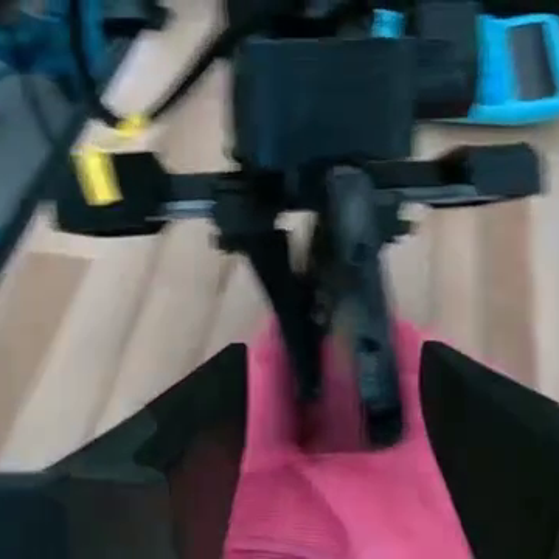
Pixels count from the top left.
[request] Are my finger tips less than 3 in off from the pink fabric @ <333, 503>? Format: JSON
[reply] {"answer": false}
